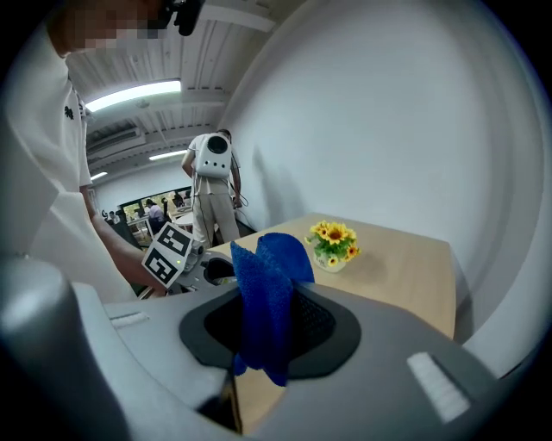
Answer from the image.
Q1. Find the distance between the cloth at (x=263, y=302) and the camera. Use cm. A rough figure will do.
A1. 8 centimeters

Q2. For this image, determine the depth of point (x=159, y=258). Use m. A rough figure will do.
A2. 0.16 meters

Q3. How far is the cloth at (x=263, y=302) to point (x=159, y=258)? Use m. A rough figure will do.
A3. 0.19 meters

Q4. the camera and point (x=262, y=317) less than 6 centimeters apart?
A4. No

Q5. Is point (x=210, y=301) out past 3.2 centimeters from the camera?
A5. Yes

